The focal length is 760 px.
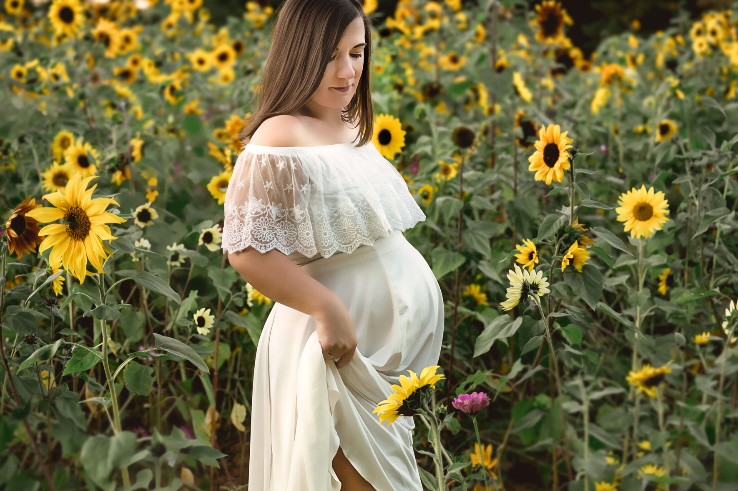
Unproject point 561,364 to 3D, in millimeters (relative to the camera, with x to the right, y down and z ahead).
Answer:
(634, 391, 2511)

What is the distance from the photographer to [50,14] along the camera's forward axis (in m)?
4.20

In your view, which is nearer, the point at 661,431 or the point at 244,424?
the point at 661,431

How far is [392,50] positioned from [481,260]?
124 cm

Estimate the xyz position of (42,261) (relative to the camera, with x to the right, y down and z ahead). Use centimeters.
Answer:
(-89, 4, 209)

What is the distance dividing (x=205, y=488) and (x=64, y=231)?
1255mm

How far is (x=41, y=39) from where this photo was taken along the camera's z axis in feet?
18.2

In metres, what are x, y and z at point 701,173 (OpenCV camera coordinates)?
(0.99, -0.21, 2.22)

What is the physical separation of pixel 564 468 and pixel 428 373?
53.4 inches

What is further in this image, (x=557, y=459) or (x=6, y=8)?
(x=6, y=8)

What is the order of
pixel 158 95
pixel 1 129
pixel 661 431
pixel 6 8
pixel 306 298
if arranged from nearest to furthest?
pixel 306 298 < pixel 661 431 < pixel 1 129 < pixel 158 95 < pixel 6 8

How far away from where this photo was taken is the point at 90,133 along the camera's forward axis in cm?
313

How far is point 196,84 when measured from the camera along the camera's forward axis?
4054mm

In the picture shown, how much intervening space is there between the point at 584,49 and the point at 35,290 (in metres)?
17.8

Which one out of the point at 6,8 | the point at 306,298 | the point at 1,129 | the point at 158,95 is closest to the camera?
the point at 306,298

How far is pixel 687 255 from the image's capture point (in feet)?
6.76

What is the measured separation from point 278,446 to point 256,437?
4.0 inches

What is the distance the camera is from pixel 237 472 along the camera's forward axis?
2420 mm

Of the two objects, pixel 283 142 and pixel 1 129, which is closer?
pixel 283 142

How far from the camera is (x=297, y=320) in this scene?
156 centimetres

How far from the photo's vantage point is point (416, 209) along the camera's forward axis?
1.79 metres

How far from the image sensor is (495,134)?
133 inches

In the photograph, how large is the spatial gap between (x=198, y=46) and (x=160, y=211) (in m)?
3.64
